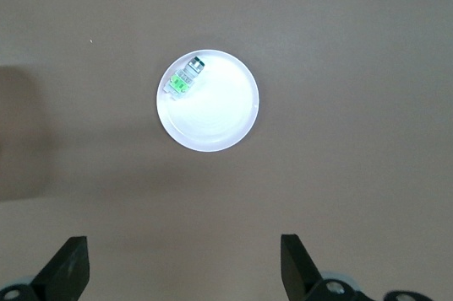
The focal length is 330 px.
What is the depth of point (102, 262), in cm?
64.9
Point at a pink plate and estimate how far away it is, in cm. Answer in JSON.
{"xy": [221, 117], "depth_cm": 60.3}
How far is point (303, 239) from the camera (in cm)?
63.6
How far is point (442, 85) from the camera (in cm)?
59.5
